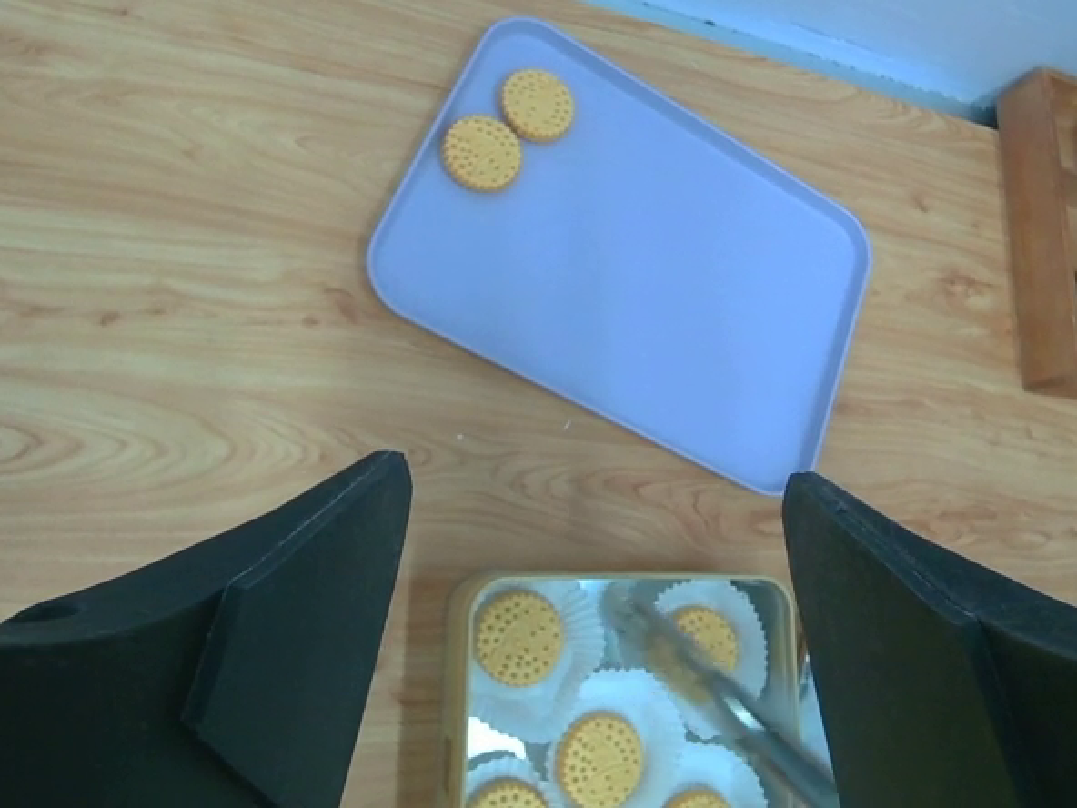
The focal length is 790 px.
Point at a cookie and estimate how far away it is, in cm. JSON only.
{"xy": [535, 97], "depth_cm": 49.6}
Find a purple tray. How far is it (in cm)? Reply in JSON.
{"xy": [648, 279], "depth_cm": 50.6}
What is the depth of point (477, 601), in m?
0.412
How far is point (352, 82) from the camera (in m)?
0.464
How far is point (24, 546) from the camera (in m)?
0.359
